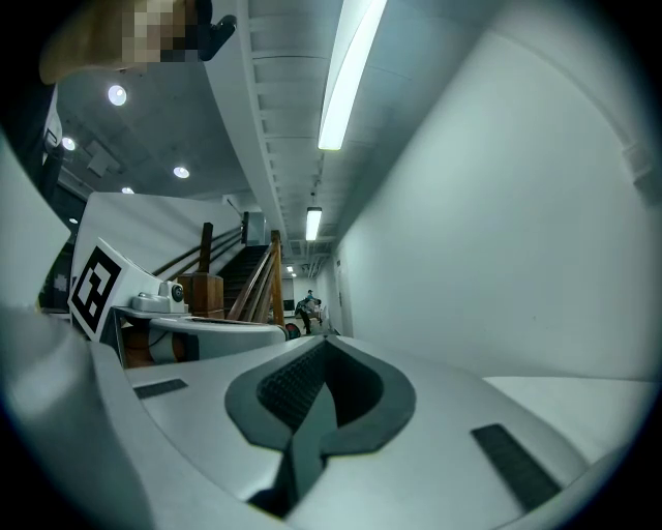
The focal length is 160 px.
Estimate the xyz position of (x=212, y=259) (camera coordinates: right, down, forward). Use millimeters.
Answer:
(-2480, -53, 2773)

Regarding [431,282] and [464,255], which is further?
[431,282]

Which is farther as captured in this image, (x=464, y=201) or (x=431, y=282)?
(x=431, y=282)

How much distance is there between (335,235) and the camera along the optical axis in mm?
3571

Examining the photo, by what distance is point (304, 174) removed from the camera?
70.68 inches

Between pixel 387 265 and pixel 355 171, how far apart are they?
125.4cm

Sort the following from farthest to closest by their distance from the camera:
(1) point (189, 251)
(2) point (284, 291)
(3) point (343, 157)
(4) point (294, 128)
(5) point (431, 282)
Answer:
(2) point (284, 291)
(1) point (189, 251)
(3) point (343, 157)
(4) point (294, 128)
(5) point (431, 282)

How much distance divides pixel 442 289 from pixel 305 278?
5085 millimetres

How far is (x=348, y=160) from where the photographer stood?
1640 millimetres

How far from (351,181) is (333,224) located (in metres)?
1.360

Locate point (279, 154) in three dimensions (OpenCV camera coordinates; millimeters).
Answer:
(-565, -1151, 1441)

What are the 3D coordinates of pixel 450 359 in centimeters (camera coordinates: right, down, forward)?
(72.6, 60.3, 73.2)

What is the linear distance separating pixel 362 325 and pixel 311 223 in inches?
70.89

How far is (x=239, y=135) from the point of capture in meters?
0.912

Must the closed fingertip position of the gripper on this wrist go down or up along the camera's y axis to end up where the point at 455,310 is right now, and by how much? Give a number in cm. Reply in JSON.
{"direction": "down", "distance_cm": 22.1}

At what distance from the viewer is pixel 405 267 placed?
1212 millimetres

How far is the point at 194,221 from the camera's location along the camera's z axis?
2283 mm

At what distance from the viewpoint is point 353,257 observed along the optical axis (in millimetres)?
2526

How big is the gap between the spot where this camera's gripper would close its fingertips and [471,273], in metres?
0.884

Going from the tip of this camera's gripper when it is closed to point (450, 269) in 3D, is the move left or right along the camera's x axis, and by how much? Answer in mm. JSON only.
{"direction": "right", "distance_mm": 683}

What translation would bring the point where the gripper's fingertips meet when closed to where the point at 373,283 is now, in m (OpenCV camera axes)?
(0.510, 0.205, 1.743)

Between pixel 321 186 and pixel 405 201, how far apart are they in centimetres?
135.0

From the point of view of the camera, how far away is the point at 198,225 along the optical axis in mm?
2390

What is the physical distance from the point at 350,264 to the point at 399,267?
144.0 cm

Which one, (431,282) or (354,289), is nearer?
(431,282)

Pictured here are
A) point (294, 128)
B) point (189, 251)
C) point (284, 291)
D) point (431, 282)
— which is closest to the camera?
point (431, 282)

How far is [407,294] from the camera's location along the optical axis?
1.213m
